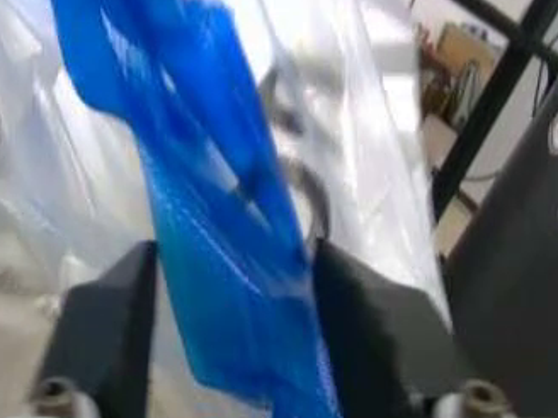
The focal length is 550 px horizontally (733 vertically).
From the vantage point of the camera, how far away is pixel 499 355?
25.59 inches

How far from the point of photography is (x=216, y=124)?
0.453 feet

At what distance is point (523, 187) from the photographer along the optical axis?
25.76 inches

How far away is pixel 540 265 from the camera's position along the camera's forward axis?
2.073ft

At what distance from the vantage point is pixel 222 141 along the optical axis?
138mm

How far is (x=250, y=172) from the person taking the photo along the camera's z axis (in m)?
0.139

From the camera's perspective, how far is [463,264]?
2.287ft

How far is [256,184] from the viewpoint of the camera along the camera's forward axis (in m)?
0.140
